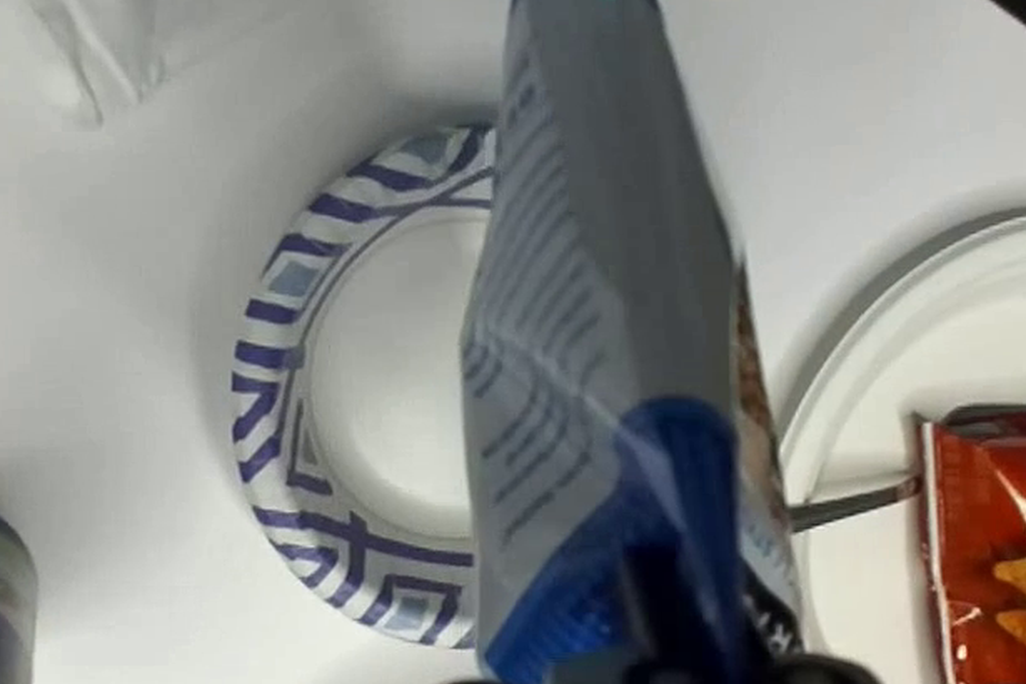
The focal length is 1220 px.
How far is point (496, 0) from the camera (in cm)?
35.0
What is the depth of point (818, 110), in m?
0.394
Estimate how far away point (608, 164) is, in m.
0.171
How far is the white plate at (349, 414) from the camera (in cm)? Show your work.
Real size ≈ 12.6 cm
Edges: (347, 615), (367, 160)
Size in the image = √((367 − 347)² + (615 − 160)²) = 455 px
Depth = focal length × real size ÷ size in the image = 1220 × 12.6 ÷ 455 = 33.8 cm
